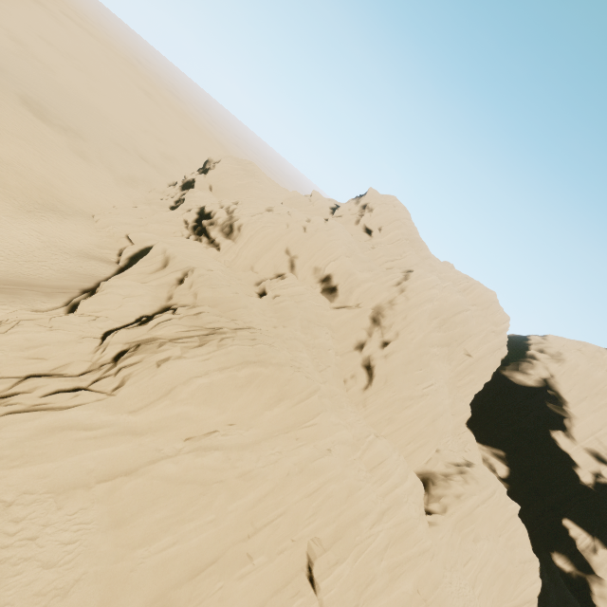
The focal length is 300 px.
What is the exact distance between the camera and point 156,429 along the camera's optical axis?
42.9 feet

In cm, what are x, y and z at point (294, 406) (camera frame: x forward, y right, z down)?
(1773, -53, 601)

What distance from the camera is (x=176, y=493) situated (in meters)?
12.6

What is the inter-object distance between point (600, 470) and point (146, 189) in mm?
75586

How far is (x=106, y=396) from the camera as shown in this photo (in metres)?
12.4

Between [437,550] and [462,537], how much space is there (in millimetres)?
4523

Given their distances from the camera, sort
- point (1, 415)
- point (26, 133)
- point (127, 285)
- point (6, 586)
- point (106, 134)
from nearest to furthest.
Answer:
1. point (6, 586)
2. point (1, 415)
3. point (127, 285)
4. point (26, 133)
5. point (106, 134)

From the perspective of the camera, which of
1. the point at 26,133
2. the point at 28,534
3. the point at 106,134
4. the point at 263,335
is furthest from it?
the point at 106,134

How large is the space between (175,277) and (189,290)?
2.54 metres

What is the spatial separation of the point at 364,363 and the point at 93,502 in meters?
22.5

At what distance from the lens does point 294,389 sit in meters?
17.7

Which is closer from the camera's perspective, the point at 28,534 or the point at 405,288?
the point at 28,534

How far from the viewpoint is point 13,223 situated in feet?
90.7

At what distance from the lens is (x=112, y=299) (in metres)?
20.2

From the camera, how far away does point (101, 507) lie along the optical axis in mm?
10766

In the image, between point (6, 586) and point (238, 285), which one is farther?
point (238, 285)

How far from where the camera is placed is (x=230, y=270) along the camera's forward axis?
29.7 m

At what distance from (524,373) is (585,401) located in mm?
5980

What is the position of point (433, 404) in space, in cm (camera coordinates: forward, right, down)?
(2734, 1175, 910)

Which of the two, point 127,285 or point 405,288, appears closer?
point 127,285

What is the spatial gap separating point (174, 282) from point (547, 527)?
1778 inches

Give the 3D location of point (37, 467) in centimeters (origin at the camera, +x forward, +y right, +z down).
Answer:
(1014, -889, 547)

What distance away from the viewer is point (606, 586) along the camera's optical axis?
89.4 ft
